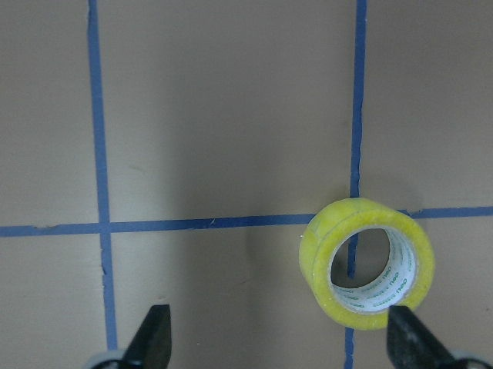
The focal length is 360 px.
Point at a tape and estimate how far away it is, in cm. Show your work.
Pixel: (360, 307)
Edges: (313, 292), (419, 227)
Size in the image = sqrt((419 - 313)**2 + (292 - 227)**2) = 124 px
Physical size ~ 10.8 cm
Distance = focal length * physical size / size in the image = 360 * 10.8 / 124 = 31.4 cm
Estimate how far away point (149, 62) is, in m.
0.319
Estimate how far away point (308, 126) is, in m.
0.338
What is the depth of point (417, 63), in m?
0.337
